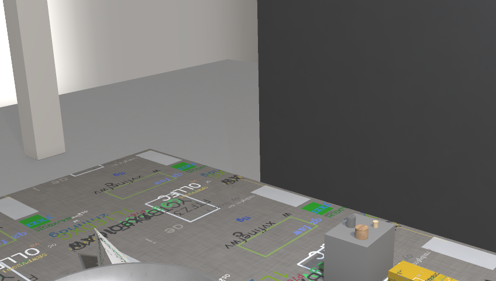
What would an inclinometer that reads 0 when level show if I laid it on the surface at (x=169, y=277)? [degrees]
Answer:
61 deg.
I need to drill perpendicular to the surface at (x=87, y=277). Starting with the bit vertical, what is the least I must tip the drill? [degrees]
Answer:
69 deg.
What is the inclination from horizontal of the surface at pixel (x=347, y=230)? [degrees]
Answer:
1 deg.
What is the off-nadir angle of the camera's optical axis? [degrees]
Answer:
72 deg.
